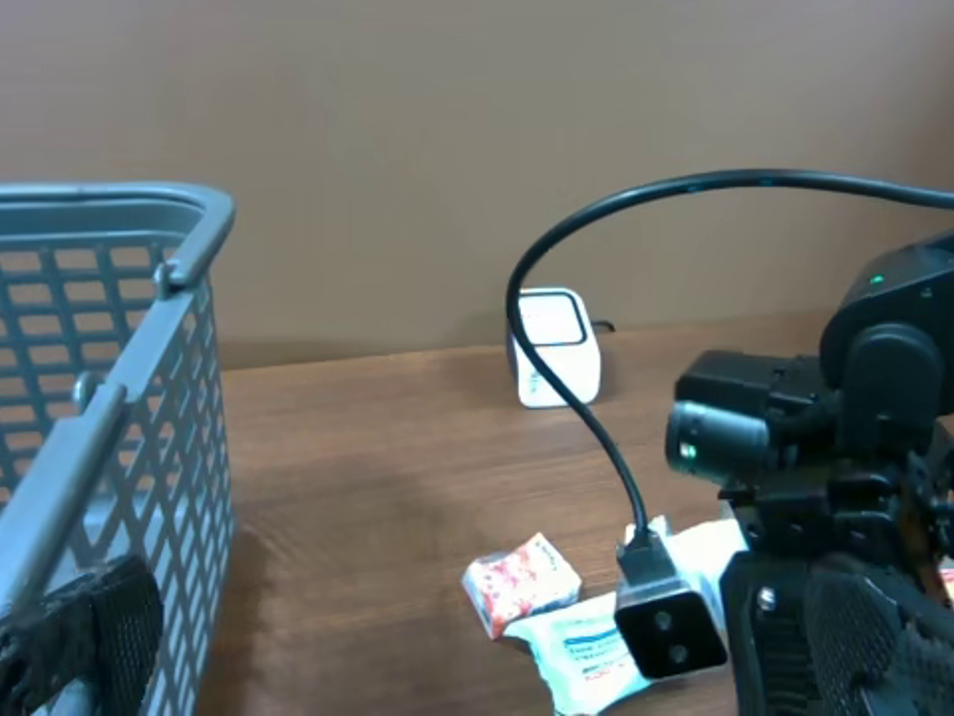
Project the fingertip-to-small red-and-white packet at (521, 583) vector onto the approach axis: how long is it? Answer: 10.6in in the pointing direction.
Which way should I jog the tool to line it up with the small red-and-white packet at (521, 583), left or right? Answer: Right, I think.
